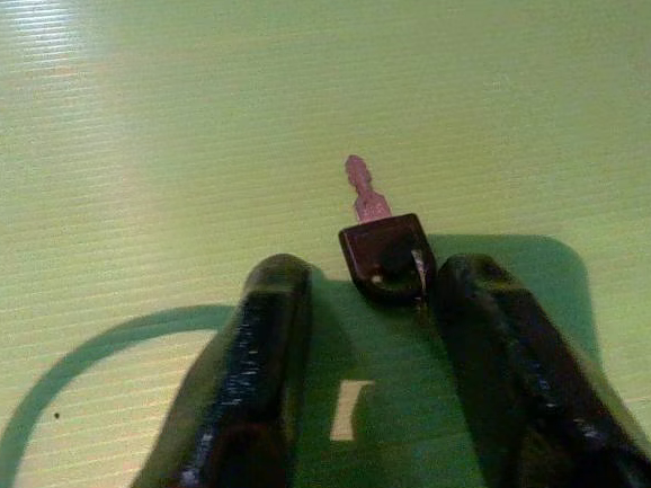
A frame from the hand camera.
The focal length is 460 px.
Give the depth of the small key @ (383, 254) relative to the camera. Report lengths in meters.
0.109m

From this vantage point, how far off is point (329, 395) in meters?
0.098m

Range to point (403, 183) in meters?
0.123m

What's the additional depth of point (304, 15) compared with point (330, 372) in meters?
0.048m

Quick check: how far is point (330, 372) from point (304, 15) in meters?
0.114m

